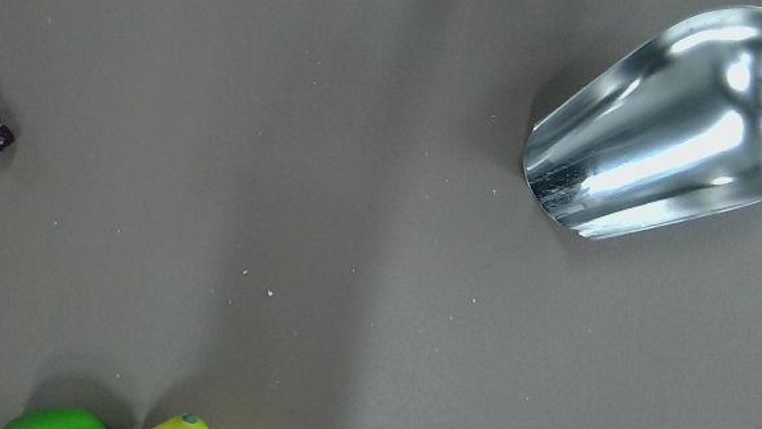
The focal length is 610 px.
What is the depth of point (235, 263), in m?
0.367
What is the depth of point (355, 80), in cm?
35.9
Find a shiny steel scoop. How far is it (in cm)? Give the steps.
Location: (657, 145)
Edge pixels: (634, 51), (673, 222)
Size in pixels = √((673 - 634)² + (222 - 51)²) = 175 px
Actual size ≈ 9.4 cm
Distance = focal length · actual size / size in pixels = 610 · 9.4 / 175 = 32.8 cm
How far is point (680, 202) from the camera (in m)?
0.326
